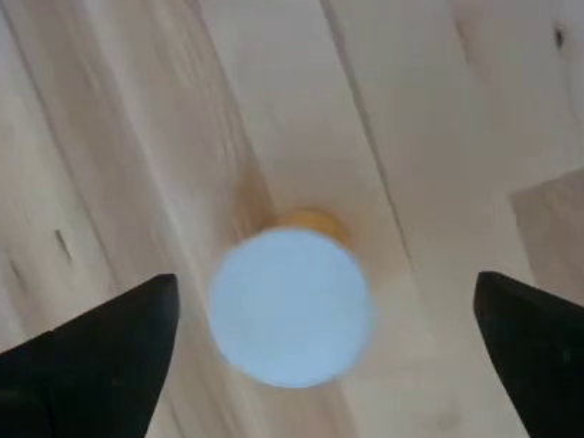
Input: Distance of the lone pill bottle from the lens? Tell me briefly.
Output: The distance between the lens and the lone pill bottle is 0.127 metres.
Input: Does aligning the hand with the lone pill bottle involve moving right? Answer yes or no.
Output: No
